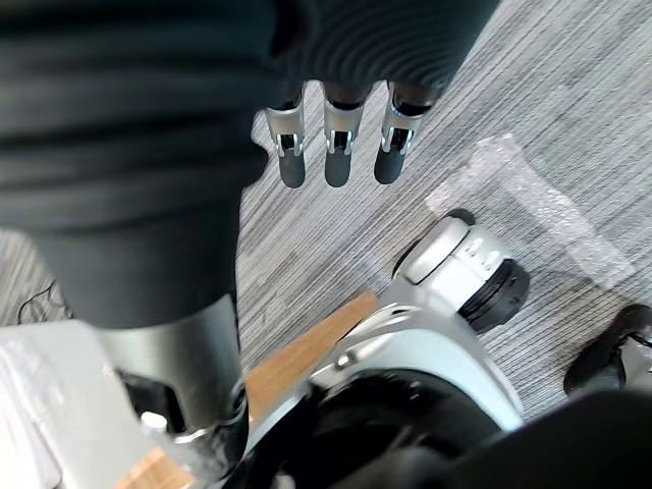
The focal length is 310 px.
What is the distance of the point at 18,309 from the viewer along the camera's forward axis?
120.8 cm

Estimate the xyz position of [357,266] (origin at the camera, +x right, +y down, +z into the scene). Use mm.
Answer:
(89, 22, 698)

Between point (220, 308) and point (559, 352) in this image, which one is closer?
point (220, 308)

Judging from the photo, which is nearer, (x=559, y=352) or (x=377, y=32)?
(x=377, y=32)

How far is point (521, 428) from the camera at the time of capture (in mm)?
66

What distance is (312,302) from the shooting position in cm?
75.5

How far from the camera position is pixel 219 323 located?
2.75 inches

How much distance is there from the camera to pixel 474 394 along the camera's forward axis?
0.530 feet

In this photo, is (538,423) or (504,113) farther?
(504,113)

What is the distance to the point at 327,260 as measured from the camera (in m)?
0.72

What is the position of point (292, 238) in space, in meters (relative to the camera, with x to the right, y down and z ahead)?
(-0.061, -0.043, 0.754)

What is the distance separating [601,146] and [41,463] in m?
1.36

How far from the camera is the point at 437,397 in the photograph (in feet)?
0.47

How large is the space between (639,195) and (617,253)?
9.9cm

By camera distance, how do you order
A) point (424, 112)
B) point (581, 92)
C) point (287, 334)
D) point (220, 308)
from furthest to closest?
point (287, 334)
point (581, 92)
point (424, 112)
point (220, 308)

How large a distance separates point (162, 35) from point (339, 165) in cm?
14.3

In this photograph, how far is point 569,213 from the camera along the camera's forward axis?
1.752 ft

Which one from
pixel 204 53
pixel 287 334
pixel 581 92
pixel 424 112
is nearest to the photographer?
pixel 204 53

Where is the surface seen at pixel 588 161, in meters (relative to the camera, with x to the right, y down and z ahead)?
(0.458, -0.161, 0.516)

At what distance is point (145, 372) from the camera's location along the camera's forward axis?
0.222 feet

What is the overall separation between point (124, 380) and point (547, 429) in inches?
3.59

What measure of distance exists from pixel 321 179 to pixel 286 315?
35.0cm

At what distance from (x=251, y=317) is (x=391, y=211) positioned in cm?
46.6
